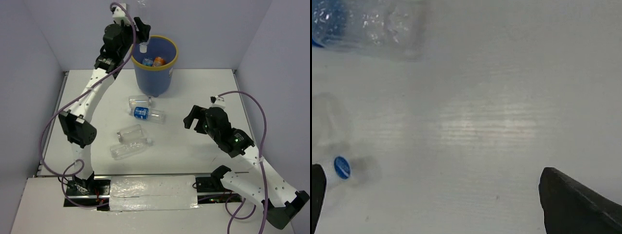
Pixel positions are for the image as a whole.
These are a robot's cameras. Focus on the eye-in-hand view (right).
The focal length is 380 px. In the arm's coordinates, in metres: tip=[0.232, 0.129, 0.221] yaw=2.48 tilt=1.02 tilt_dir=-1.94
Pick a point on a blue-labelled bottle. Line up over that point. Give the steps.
Blue-labelled bottle: at (335, 19)
Where the gripper would land: (539, 166)
Gap right in the image ≈ -0.196 m
Gap up in the image ≈ 0.148 m
Image right, in the arm's axes = (cos(yaw), sin(yaw)) = (cos(2.48), sin(2.48)) = (-0.789, 0.614)
Image up, in the arm's axes = (-sin(yaw), cos(yaw)) = (-0.614, -0.789)
Move = gap right · image right + gap up · image up = -0.196 · (-0.789, 0.614) + 0.148 · (-0.614, -0.789) = (0.064, -0.237) m
New position = tip + move = (0.232, 0.129) + (0.064, -0.237) = (0.296, -0.108) m
Length of the move = √(0.064² + (-0.237)²) = 0.245 m
Lined up to begin with (within 0.02 m)? 0.245 ≥ 0.02, so no
